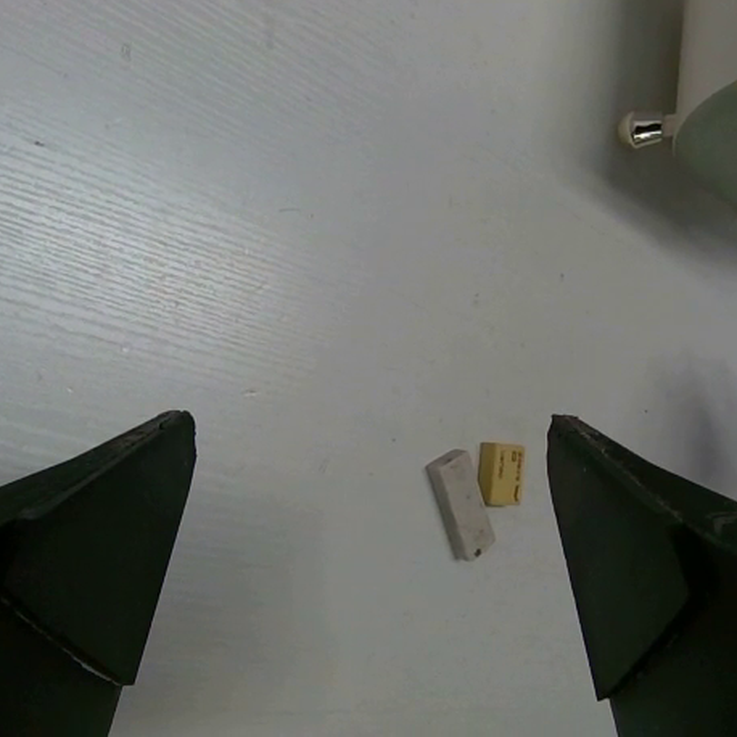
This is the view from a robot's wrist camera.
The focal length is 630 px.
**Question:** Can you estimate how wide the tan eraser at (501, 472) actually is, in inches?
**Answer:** 0.9 inches

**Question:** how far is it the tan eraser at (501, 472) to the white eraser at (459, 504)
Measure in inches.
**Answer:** 1.2 inches

